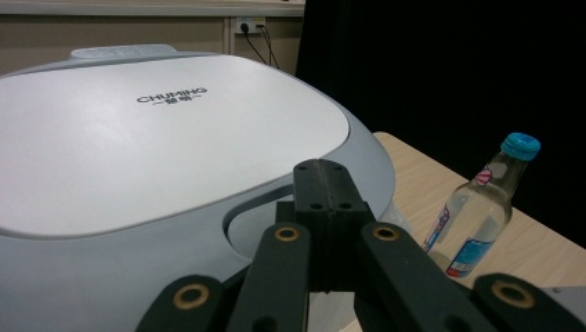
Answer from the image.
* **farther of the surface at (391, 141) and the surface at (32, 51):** the surface at (32, 51)
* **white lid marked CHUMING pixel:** (173, 139)
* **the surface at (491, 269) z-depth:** 0.419 m
